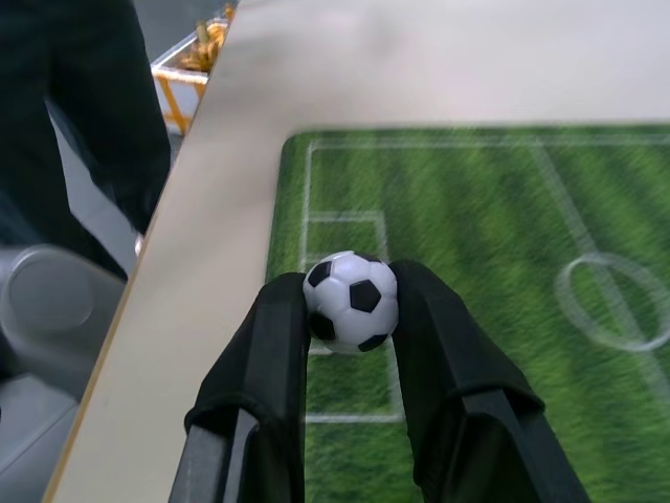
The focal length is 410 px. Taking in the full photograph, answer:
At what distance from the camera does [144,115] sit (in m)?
0.786

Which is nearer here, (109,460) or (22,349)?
(109,460)

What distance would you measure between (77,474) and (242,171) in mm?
129

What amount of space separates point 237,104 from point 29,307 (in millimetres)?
202

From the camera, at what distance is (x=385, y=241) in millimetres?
160

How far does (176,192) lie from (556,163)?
0.169 m

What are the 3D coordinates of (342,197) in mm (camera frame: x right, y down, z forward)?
(6, -22, 175)

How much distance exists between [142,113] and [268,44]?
0.604 metres

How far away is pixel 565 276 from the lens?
5.76 inches

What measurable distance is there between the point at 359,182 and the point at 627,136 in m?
0.129

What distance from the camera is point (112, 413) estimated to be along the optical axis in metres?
0.128

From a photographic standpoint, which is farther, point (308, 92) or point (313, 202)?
point (308, 92)

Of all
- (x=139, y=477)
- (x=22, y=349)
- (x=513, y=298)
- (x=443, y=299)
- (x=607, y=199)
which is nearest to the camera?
(x=443, y=299)

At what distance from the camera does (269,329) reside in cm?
7.2

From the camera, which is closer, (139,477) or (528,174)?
(139,477)

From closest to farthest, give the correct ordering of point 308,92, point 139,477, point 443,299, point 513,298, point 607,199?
point 443,299 → point 139,477 → point 513,298 → point 607,199 → point 308,92

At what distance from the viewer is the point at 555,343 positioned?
0.132m

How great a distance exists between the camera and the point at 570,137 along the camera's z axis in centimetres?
19.3

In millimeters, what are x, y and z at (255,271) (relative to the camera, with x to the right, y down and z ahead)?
(-27, 8, 157)

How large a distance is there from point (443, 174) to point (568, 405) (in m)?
0.101

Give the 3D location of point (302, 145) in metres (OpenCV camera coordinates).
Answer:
(-0.013, -0.050, 0.199)

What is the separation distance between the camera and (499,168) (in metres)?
0.182

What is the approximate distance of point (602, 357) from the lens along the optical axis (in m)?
0.128
